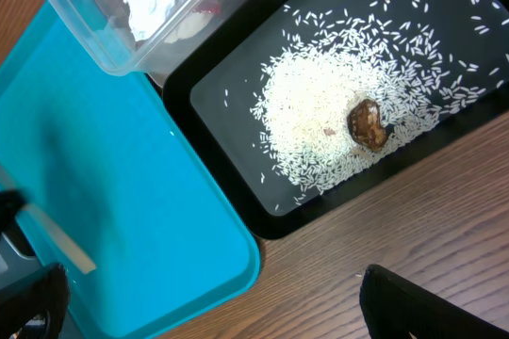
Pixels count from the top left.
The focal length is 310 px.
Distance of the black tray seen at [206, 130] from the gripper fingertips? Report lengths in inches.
9.6
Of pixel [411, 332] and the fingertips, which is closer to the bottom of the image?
pixel [411, 332]
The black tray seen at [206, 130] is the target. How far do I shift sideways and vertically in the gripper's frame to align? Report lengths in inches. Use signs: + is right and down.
[-0.3, 1.1]
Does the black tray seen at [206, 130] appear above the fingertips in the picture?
yes
